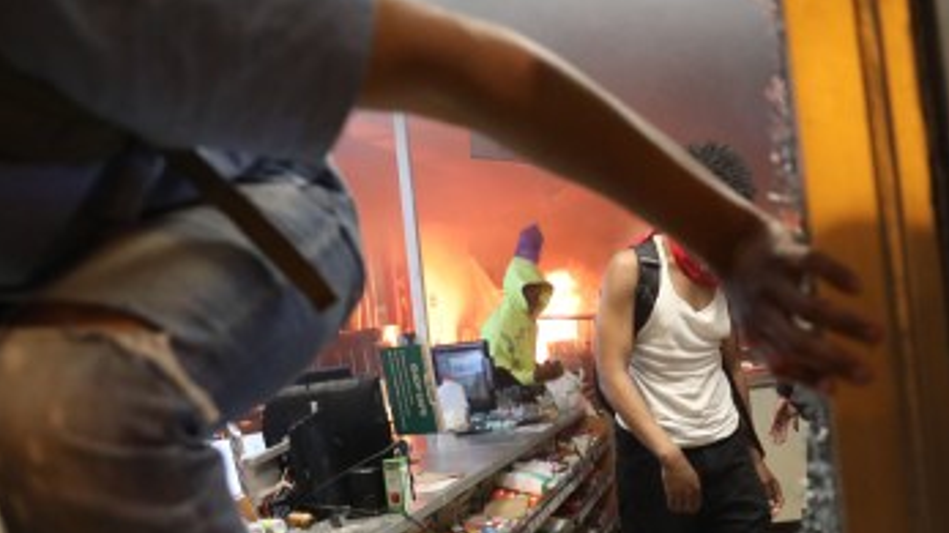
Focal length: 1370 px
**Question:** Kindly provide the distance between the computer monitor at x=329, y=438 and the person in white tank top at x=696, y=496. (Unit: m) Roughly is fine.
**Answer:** About 1.0 m.

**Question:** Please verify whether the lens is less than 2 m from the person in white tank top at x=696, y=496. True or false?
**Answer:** False.

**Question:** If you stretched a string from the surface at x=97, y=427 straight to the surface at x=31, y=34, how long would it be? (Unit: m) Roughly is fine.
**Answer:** About 0.4 m.

